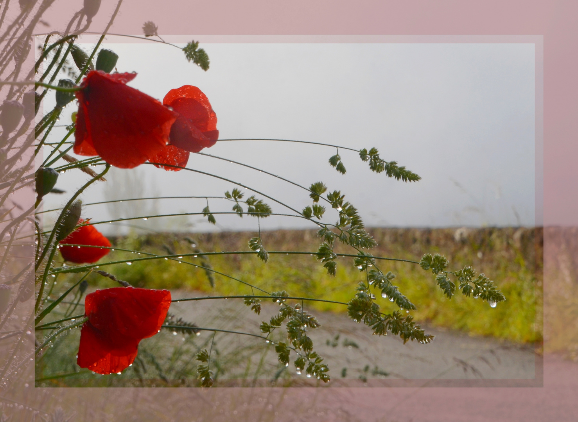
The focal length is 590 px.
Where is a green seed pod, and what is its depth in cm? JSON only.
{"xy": [69, 220], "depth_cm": 28.4}
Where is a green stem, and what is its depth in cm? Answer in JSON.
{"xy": [253, 296], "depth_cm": 36.1}
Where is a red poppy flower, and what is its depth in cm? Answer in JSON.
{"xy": [119, 121], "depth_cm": 27.4}
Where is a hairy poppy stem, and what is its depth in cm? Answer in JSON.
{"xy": [54, 234], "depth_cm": 29.1}
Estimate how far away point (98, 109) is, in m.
0.272
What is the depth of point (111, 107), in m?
0.271
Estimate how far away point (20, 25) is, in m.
0.299
